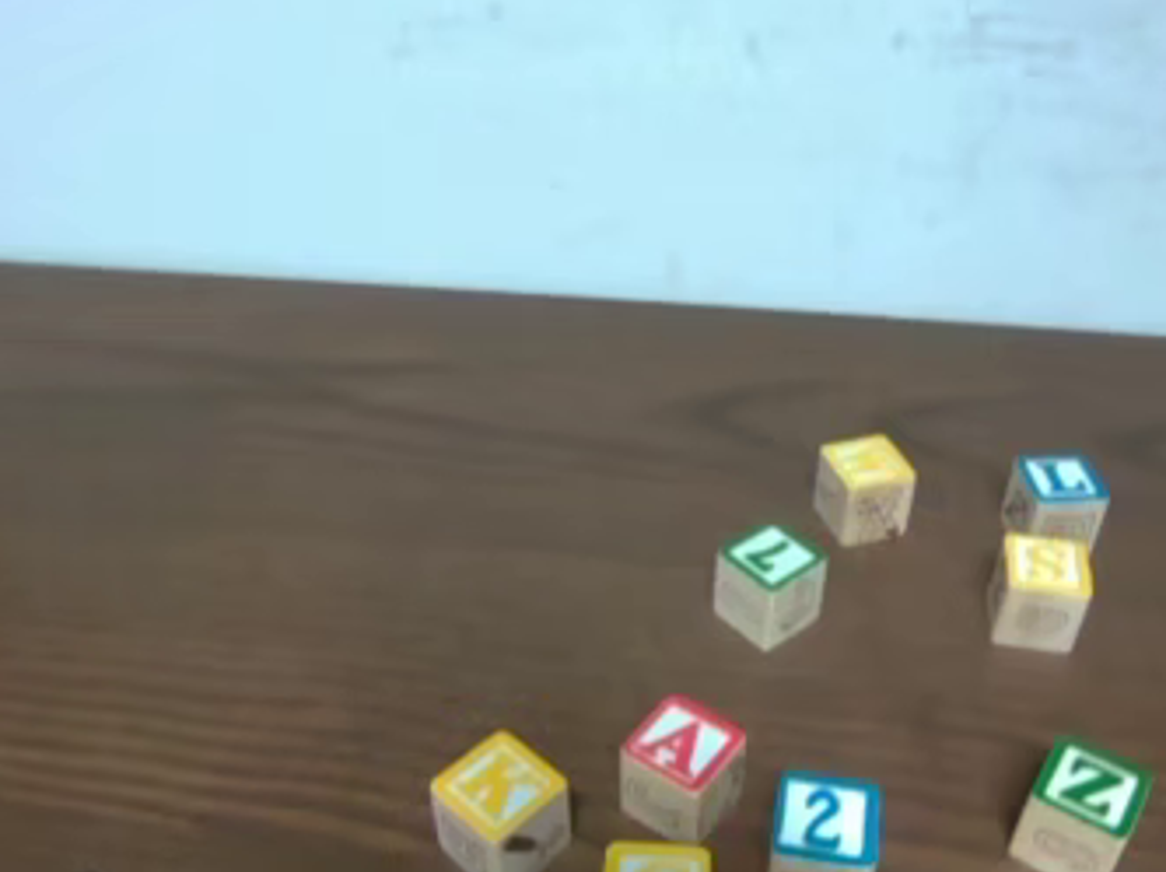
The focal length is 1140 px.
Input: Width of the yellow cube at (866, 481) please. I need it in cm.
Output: The yellow cube at (866, 481): about 3.8 cm.
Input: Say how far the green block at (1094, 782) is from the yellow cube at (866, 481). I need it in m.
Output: 0.154 m
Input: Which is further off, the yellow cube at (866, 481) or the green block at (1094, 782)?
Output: The yellow cube is further.
